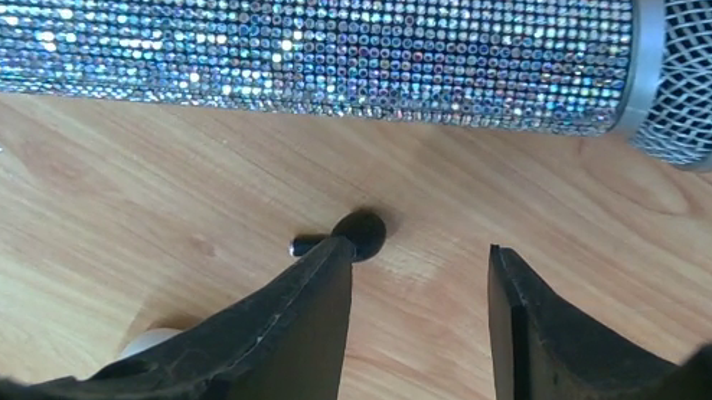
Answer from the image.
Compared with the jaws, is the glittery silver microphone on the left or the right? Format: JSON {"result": "right"}
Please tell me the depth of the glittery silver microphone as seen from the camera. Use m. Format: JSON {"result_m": 0.125}
